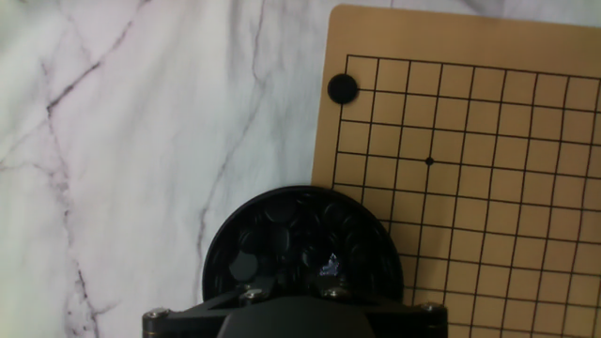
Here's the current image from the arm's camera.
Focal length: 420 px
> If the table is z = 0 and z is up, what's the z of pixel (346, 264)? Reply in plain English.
Pixel (346, 264) is 4.3 cm above the table.
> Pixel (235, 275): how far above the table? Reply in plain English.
Measured up from the table, pixel (235, 275) is at 4.0 cm.
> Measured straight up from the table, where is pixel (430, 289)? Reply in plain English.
Relative to the table, the height of pixel (430, 289) is 0.0 cm.
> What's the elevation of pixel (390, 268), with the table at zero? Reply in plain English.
Relative to the table, the height of pixel (390, 268) is 4.4 cm.
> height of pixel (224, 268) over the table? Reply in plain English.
Pixel (224, 268) is 4.0 cm above the table.
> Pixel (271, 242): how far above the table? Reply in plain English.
Relative to the table, the height of pixel (271, 242) is 3.8 cm.
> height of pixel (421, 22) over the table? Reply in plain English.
Relative to the table, the height of pixel (421, 22) is 0.0 cm.
